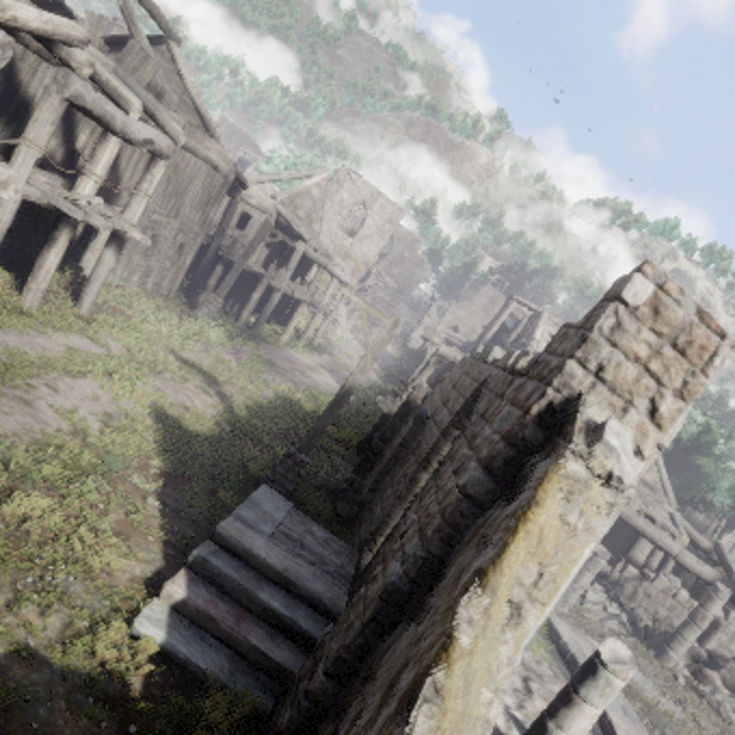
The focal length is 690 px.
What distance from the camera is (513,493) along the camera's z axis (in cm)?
670

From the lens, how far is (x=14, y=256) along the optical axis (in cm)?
1855

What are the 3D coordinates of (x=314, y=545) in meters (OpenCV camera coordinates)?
(-0.94, 3.29, 12.52)

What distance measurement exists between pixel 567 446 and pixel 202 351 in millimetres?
17855

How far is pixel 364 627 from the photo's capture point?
7341 mm

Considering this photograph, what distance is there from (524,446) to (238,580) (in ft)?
16.5

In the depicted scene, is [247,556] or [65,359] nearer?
[247,556]

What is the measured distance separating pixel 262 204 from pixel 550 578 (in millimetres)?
31282

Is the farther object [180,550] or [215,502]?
[215,502]

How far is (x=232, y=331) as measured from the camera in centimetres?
2949

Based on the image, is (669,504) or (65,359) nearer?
(65,359)

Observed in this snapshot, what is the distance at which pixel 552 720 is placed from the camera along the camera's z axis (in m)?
8.78

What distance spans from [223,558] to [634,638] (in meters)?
14.9

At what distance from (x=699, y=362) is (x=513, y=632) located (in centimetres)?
332

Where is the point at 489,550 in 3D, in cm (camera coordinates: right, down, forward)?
(111, 165, 606)

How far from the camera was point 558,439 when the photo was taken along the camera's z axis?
6560 millimetres

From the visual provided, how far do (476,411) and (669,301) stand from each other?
15.8 feet

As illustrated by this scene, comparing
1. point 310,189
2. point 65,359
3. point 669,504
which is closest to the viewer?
point 65,359

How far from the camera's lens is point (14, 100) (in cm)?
1590

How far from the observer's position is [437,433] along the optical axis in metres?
13.9

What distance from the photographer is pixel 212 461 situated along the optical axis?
587 inches

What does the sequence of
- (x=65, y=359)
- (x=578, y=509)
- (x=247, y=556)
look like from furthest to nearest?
1. (x=65, y=359)
2. (x=247, y=556)
3. (x=578, y=509)

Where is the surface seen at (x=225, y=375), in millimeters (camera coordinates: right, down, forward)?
(-4319, 304, 21669)
